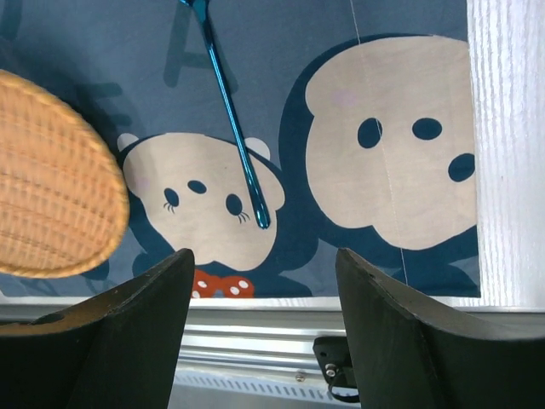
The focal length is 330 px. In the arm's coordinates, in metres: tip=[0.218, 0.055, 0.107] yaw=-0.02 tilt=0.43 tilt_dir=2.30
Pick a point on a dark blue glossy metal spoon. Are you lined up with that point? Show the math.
Dark blue glossy metal spoon: at (260, 212)
Where the gripper would land: (307, 166)
Offset right in the image ~ -0.034 m
Offset up in the image ~ -0.046 m
Image right, in the arm's axes = (cos(yaw), sin(yaw)) = (cos(-0.02), sin(-0.02)) = (1.000, -0.020)
Image up, in the arm's axes = (-sin(yaw), cos(yaw)) = (0.020, 1.000)
Move = offset right * image right + offset up * image up = -0.034 * (1.000, -0.020) + (-0.046) * (0.020, 1.000) = (-0.035, -0.045) m
Target = tip + move = (0.218, 0.055) + (-0.035, -0.045) = (0.183, 0.010) m
Distance to move = sqrt((-0.035)**2 + (-0.045)**2) = 0.057 m
Lined up (within 0.02 m)? 0.057 >= 0.02, so no
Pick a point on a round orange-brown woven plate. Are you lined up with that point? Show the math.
Round orange-brown woven plate: at (63, 192)
Where the gripper would land: (307, 166)
Offset right in the image ~ -0.220 m
Offset up in the image ~ -0.054 m
Image right, in the arm's axes = (cos(yaw), sin(yaw)) = (cos(-0.02), sin(-0.02)) = (1.000, -0.020)
Image up, in the arm's axes = (-sin(yaw), cos(yaw)) = (0.020, 1.000)
Move = offset right * image right + offset up * image up = -0.220 * (1.000, -0.020) + (-0.054) * (0.020, 1.000) = (-0.221, -0.050) m
Target = tip + move = (0.218, 0.055) + (-0.221, -0.050) = (-0.003, 0.005) m
Distance to move = sqrt((-0.221)**2 + (-0.050)**2) = 0.227 m
Lined up (within 0.02 m)? 0.227 >= 0.02, so no
